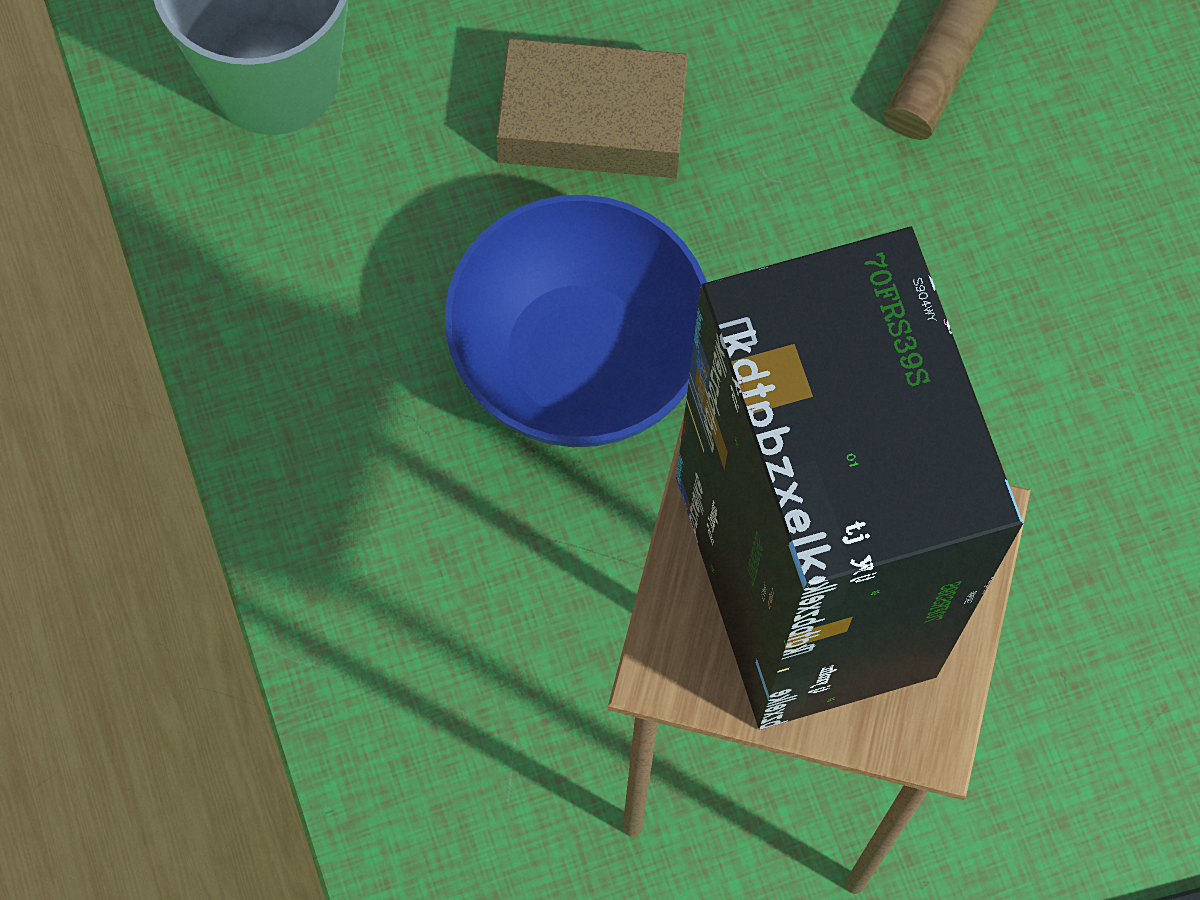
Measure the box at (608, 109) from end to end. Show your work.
True span ≈ 8.4 cm
Opposite edges: (501, 100), (681, 116)
Apparent span = √((681 − 501)² + (116 − 100)²) = 181 px
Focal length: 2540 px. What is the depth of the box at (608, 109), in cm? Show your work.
Depth = focal length × true span ÷ apparent span = 2540 × 8.4 ÷ 181 = 117.9 cm
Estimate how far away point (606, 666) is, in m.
1.12
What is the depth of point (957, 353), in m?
0.71
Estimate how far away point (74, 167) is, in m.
1.88
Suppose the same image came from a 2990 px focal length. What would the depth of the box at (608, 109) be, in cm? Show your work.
Depth = focal length × true span ÷ apparent span = 2990 × 8.4 ÷ 181 = 138.8 cm
